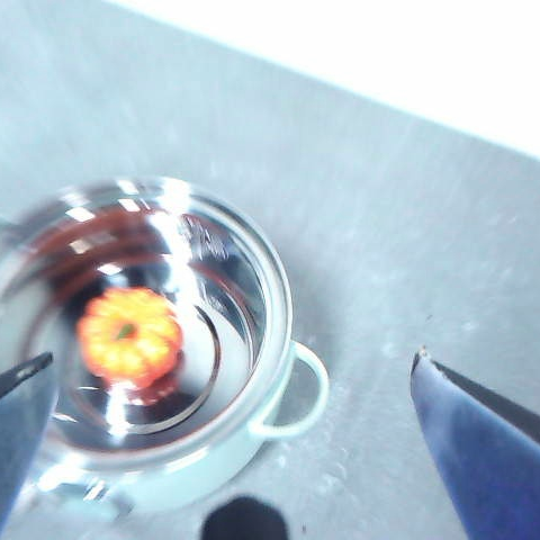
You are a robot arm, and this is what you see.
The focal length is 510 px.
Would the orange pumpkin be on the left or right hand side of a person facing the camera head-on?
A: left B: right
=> B: right
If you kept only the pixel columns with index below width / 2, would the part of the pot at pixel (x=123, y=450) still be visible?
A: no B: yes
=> B: yes
